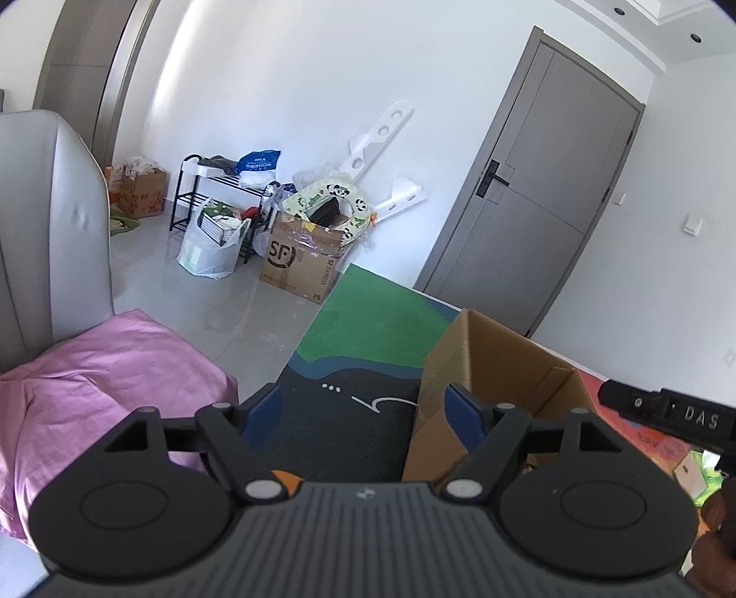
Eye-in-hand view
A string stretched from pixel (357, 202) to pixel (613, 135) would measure 1.63 m.
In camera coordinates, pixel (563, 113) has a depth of 1.48 m.
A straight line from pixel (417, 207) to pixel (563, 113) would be 1.07 m long.
